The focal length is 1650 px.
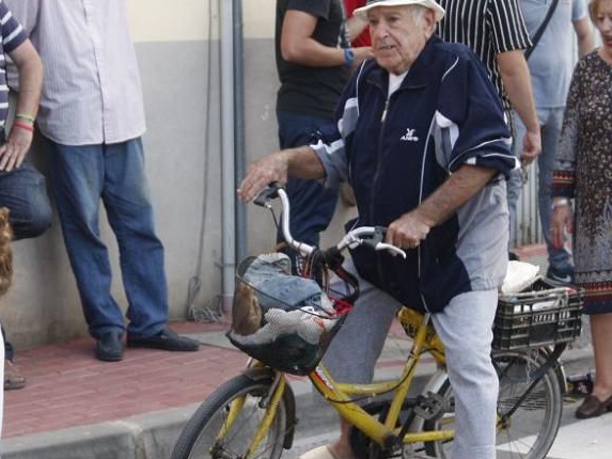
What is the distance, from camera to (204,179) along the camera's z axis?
8.84 metres

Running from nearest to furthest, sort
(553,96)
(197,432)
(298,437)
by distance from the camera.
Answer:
(197,432)
(298,437)
(553,96)

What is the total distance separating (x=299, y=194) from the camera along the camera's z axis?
340 inches

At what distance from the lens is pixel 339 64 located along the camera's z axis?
27.6 ft

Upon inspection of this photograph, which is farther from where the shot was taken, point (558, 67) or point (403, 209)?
point (558, 67)

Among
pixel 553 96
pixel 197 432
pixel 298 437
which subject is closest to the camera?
pixel 197 432

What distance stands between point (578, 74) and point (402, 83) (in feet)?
6.02

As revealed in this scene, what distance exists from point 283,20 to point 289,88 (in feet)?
1.19

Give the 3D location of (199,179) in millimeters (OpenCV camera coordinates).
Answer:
(-569, -265, 8820)

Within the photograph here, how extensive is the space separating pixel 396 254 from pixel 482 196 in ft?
1.25

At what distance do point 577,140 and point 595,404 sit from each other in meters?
1.15

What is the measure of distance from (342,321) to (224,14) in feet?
12.4

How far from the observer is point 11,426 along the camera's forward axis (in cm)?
657

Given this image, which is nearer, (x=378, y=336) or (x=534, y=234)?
(x=378, y=336)

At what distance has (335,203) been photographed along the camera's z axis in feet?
28.7

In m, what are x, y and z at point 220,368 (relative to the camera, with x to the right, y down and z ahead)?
(-0.40, 0.65, 7.66)

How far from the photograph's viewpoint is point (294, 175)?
5653 millimetres

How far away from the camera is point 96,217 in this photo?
26.0 feet

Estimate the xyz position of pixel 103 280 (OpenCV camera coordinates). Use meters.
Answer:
(-0.97, 0.24, 7.92)

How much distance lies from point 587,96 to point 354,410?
2128 mm

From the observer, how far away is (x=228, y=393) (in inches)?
208

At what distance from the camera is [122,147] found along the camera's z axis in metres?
8.01

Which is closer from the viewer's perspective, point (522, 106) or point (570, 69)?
point (522, 106)
